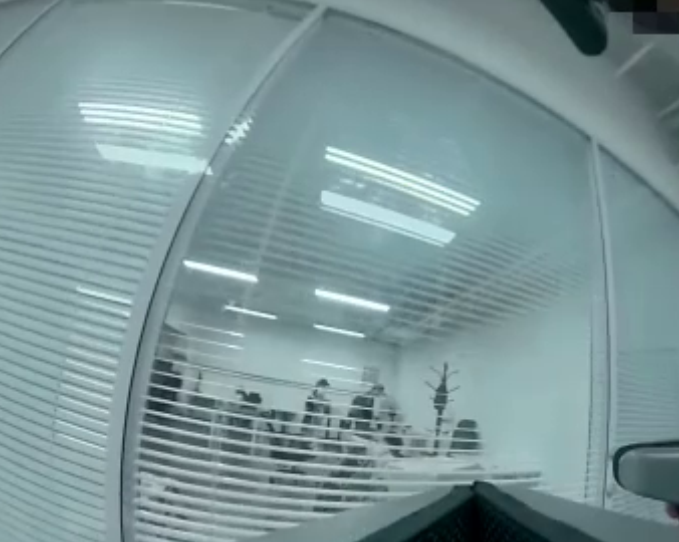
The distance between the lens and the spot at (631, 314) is 64 cm.
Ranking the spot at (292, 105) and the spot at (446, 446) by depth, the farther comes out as the spot at (292, 105).
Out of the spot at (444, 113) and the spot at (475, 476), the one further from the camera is the spot at (444, 113).
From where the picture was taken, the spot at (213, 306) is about 56 cm away.
